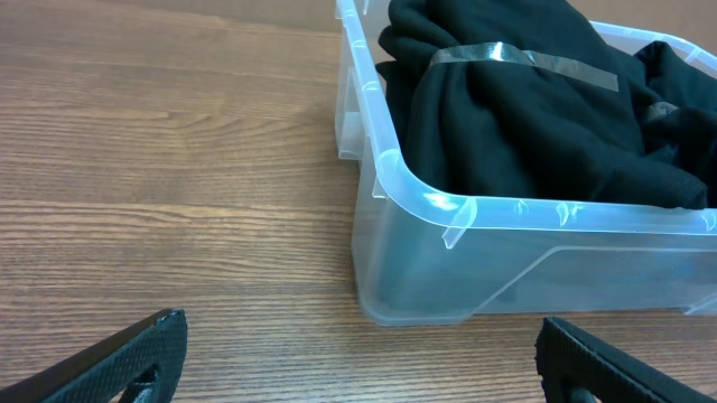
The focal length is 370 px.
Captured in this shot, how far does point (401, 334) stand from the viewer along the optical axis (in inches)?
9.45

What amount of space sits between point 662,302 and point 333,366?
0.260 meters

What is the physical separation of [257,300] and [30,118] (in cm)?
27.0

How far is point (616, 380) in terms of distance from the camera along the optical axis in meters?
0.066

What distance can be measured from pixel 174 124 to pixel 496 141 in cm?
29.6

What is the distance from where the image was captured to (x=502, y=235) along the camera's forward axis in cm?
16.1

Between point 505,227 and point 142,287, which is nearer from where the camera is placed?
point 505,227

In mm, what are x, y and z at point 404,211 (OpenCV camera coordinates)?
(17, 3, 141)

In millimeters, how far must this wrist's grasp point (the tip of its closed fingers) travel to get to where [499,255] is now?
107

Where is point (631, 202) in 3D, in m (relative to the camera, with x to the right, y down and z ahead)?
(0.119, -0.001, 0.160)

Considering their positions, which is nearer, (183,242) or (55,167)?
(183,242)

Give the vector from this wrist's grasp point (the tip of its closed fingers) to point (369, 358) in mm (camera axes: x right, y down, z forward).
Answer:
(5, 62, 129)

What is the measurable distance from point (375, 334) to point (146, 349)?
0.577 feet

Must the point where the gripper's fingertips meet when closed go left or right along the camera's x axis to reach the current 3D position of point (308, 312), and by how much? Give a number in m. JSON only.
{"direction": "left", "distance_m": 0.034}

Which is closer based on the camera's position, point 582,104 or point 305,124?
point 582,104

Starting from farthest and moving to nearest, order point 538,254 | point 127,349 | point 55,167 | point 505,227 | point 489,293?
point 55,167, point 489,293, point 538,254, point 505,227, point 127,349

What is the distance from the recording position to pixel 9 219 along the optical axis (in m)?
0.244

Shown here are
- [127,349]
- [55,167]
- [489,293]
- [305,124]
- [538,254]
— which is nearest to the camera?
[127,349]

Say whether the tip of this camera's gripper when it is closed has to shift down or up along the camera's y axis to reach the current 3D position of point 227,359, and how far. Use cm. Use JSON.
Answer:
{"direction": "down", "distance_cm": 5.7}

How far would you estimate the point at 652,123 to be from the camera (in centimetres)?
22.9

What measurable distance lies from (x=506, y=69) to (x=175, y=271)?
0.779 ft

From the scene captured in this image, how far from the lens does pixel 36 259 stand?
228mm

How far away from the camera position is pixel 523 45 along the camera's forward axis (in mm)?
209

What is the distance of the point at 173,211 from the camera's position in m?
0.274

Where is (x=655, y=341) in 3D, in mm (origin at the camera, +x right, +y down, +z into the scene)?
(224, 106, 274)

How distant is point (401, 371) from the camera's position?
22.3 cm

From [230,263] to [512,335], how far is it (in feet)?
0.670
